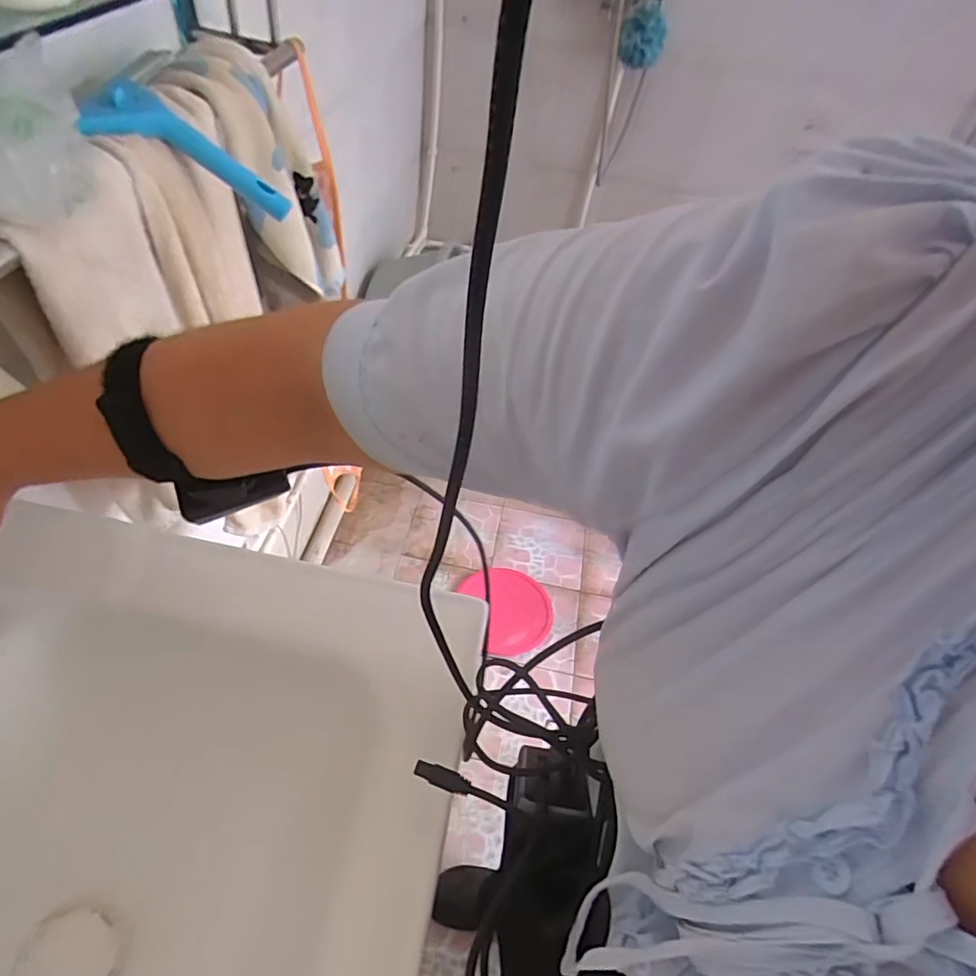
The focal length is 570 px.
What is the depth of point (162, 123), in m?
0.463
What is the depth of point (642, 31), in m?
1.369
